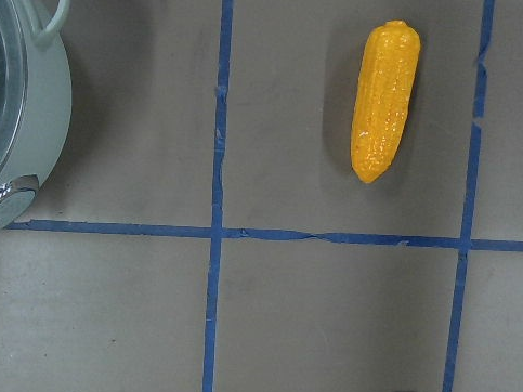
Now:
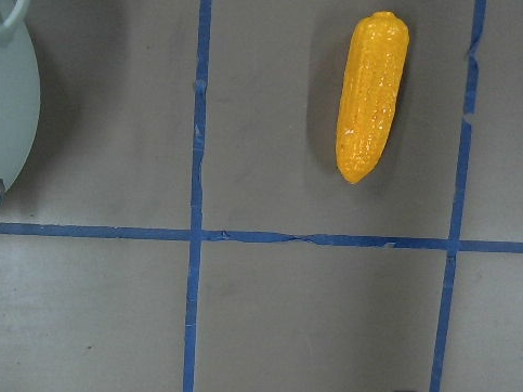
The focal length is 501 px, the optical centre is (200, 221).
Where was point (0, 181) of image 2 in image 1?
[35, 177]
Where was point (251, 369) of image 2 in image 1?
[269, 364]
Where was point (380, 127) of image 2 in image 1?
[393, 129]
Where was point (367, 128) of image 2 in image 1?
[381, 130]
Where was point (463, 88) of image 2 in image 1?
[473, 93]
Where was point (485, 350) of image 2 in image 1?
[497, 347]
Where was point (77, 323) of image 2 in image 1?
[102, 316]
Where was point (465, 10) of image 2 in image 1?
[473, 19]
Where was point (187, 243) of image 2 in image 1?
[208, 240]
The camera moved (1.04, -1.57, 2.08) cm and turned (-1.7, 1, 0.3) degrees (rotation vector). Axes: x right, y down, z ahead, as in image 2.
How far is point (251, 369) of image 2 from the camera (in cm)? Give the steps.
In image 1: (269, 364)
Lens distortion: small
With the camera's turn undone = (269, 364) rotated by (1.7, -1, -0.3) degrees = (260, 347)
Shift in y = 347 - 369 = -22 px
Pixels from centre = 347 - 221 = 126 px
Depth = (focal length · move down - pixels from centre · move ahead) / shift = (501 · (-1.57) - 126 · 2.08) / (-22) = (-786.57 - 262.08) / (-22) = -1048.65 / (-22) = 47.7 cm
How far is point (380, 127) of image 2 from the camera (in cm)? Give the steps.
In image 1: (393, 129)
Lens distortion: small
With the camera's turn undone = (393, 129) rotated by (1.7, -1, -0.3) degrees = (384, 113)
Shift in y = 113 - 127 = -14 px
Pixels from centre = 113 - 221 = -108 px
Depth = (focal length · move down - pixels from centre · move ahead) / shift = (501 · (-1.57) - (-108) · 2.08) / (-14) = (-786.57 - (-224.64)) / (-14) = -561.93 / (-14) = 40.1 cm
